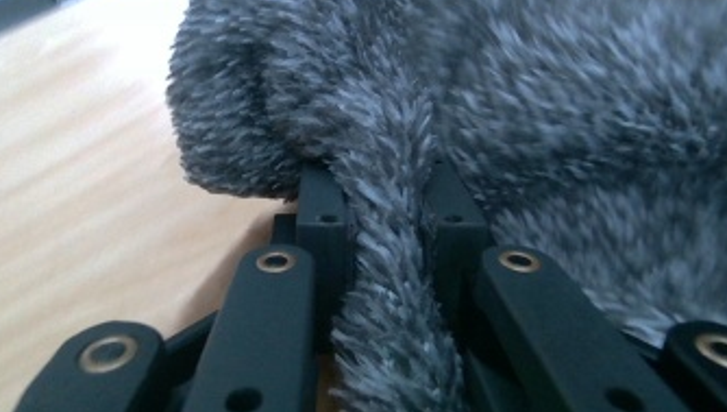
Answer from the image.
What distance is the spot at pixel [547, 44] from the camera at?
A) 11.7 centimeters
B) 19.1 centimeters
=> A)
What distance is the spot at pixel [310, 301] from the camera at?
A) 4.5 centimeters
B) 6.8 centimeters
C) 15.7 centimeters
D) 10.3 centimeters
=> B)
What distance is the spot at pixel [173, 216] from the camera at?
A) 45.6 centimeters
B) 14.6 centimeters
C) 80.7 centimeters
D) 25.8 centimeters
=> D)
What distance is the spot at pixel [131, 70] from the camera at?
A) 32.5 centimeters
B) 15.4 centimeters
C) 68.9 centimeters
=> A)
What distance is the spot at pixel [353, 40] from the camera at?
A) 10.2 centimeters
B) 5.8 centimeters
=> A)
